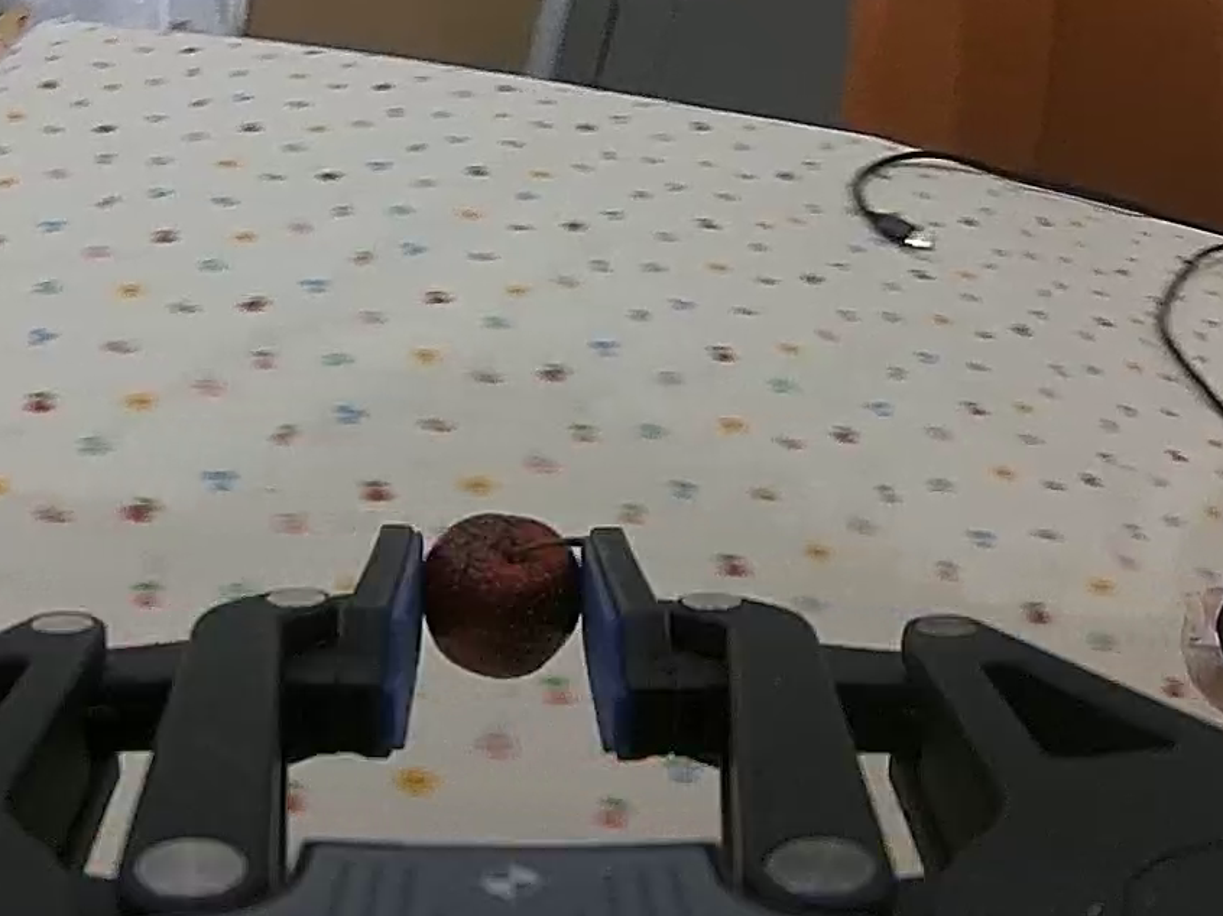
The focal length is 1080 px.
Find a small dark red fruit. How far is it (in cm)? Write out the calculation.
Pixel: (499, 575)
Opposite edges: (502, 515), (502, 676)
Size in the image = 676 − 515 = 161 px
Physical size ≈ 2.2 cm
Distance = focal length × physical size ÷ size in the image = 1080 × 2.2 ÷ 161 = 14.8 cm
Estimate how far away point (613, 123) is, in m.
0.477
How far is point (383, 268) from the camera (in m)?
0.347
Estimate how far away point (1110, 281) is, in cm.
45.2
